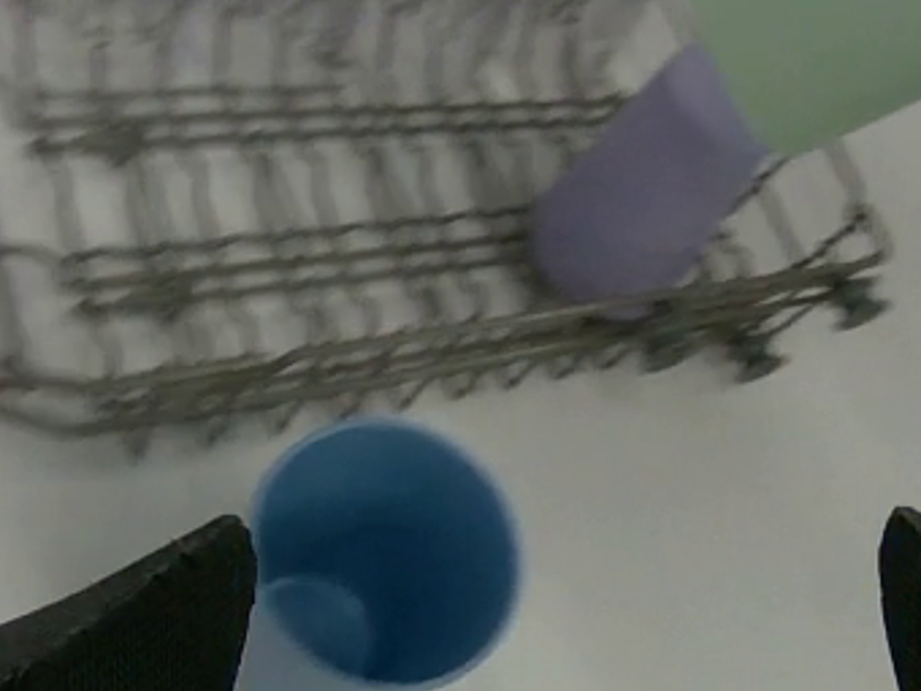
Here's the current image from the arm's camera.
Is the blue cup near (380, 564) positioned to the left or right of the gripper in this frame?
left
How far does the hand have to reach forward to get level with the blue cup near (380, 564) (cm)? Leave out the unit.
13.2
